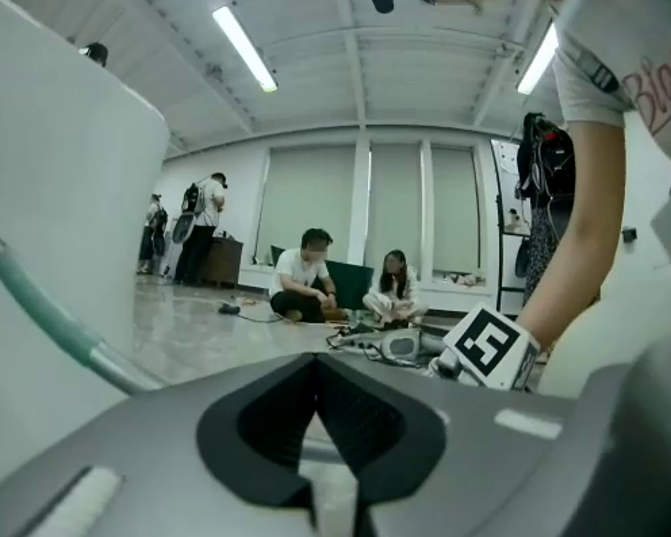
Input: What depth would a depth sensor at the camera report for the surface at (x=196, y=198)? Tell me briefly.
Output: Somewhere near 2.21 m.
Input: Check whether the distance from the camera to the surface at (x=429, y=299) exceeds 1 m. Answer yes or no.
Output: Yes
Input: If I'm looking through this camera, how far away is the surface at (x=305, y=69)? Tell me briefly.
Output: Close to 1.85 m.
